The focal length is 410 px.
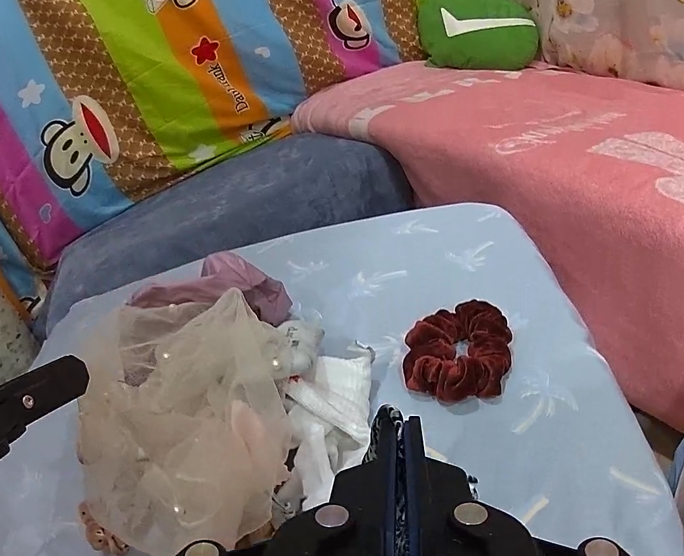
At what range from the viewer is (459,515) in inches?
2.73

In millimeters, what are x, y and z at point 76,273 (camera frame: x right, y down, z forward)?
(-515, -27, 682)

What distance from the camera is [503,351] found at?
0.248 meters

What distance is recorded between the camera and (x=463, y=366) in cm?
23.8

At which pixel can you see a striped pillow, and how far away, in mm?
(129,50), 741 mm

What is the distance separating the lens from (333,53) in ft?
3.304

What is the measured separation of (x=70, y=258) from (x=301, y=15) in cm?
78.9

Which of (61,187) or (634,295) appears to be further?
(61,187)

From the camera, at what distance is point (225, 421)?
0.658ft

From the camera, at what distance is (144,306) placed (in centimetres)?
27.5

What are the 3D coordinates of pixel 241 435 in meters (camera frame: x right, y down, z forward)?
(-0.053, 0.078, 0.196)

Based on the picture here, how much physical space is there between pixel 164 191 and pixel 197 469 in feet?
2.992

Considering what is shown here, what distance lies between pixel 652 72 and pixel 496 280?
2.931 ft

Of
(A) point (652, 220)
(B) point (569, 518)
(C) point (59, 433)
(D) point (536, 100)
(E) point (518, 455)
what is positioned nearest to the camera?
(B) point (569, 518)

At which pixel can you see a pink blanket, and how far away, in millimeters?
(667, 207), 296 millimeters

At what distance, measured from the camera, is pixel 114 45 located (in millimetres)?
715

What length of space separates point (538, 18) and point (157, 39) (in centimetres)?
100.6

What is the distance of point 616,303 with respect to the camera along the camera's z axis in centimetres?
36.8

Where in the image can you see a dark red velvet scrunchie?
[457, 350]

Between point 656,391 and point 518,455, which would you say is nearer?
point 518,455

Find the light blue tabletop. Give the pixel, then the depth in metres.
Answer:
[532, 420], 0.220 metres

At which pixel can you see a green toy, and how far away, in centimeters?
(476,25), 99.3 centimeters
